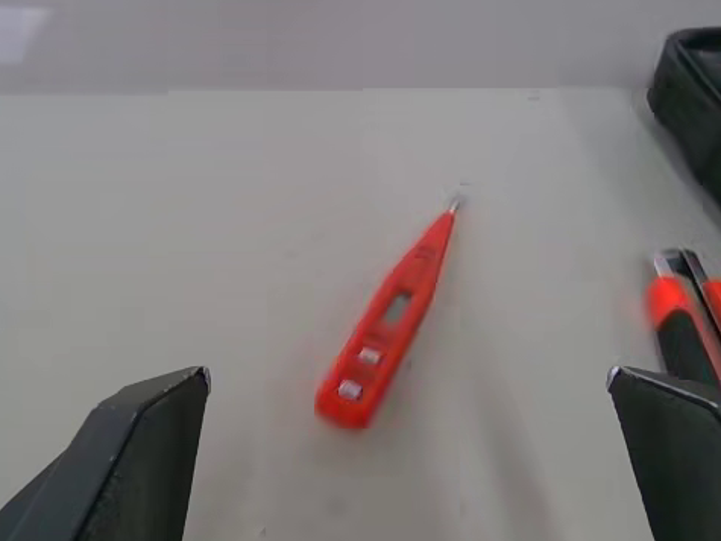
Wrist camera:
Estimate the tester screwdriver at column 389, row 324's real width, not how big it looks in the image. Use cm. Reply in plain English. It measures about 1.8 centimetres.
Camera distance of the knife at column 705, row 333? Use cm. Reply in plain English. 19.7 centimetres.
